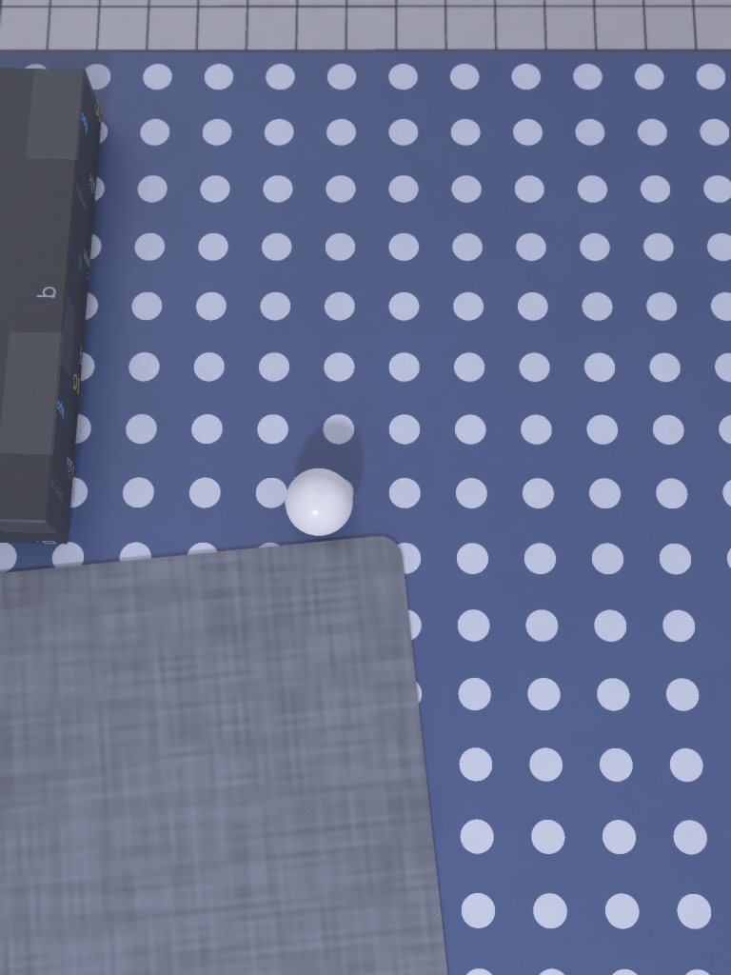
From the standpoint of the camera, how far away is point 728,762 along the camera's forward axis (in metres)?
0.515

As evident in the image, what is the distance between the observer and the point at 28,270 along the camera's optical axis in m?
0.528

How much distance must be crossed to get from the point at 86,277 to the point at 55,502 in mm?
98

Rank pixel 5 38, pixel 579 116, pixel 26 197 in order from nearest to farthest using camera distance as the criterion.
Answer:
pixel 26 197, pixel 579 116, pixel 5 38

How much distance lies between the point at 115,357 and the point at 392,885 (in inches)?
8.92

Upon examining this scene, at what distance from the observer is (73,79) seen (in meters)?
0.548

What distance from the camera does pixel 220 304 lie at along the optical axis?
562 millimetres

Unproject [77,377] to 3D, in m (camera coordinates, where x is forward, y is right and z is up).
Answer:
(0.548, -0.111, 0.042)

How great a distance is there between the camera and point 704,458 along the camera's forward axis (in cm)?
54.5

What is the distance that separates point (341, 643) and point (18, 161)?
0.720 ft

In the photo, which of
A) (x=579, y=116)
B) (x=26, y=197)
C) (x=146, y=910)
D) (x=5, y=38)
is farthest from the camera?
(x=5, y=38)

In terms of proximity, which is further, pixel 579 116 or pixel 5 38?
pixel 5 38

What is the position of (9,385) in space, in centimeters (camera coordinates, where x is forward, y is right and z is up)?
(51.6, -13.0, 3.7)

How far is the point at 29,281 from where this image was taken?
1.728 feet

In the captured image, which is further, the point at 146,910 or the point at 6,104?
the point at 6,104

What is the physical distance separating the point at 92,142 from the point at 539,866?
0.327 meters

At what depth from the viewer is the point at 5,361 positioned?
519 mm

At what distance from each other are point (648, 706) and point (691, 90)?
9.99 inches

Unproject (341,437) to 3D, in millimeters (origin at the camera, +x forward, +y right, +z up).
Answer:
(548, -9, 19)

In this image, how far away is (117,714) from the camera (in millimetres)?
520

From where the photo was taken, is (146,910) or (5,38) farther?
(5,38)

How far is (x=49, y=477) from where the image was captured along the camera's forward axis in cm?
50.7

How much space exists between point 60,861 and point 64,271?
0.214 metres
